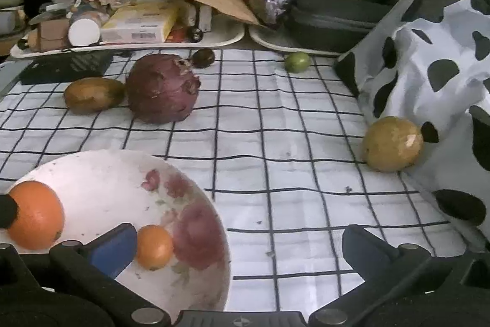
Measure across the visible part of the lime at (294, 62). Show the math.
True size ≈ 4.0 cm
Endpoints: (283, 62), (311, 62)
Apparent size = 311 − 283 = 28 px
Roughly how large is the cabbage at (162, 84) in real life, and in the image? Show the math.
True size ≈ 7.1 cm
Endpoints: (160, 124), (164, 54)
Apparent size = √((164 − 160)² + (124 − 54)²) = 70 px
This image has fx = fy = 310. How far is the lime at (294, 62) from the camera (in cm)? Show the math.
Distance = focal length × true size / apparent size = 310 × 4.0 / 28 = 44.3 cm
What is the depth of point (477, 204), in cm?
21.5
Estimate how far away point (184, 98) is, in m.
0.30
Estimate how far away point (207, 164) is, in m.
0.29
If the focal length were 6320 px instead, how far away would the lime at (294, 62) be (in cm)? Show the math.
Distance = focal length × true size / apparent size = 6320 × 4.0 / 28 = 902.9 cm
